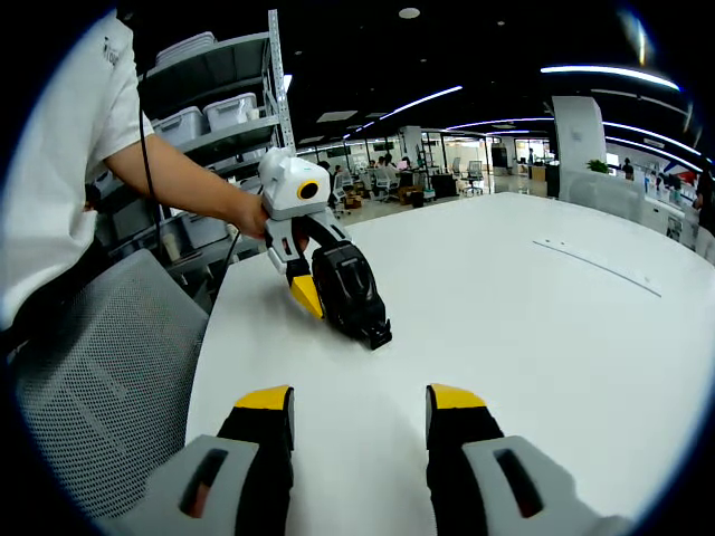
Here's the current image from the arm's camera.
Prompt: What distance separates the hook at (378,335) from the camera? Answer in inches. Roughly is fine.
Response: approximately 8 inches

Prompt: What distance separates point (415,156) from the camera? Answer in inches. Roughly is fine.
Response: approximately 206 inches

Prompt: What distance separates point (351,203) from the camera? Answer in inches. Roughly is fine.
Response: approximately 194 inches

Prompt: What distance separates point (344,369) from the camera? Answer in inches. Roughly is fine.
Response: approximately 8 inches

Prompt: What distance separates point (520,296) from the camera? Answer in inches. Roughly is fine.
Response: approximately 9 inches

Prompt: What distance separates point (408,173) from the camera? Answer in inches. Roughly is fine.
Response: approximately 194 inches

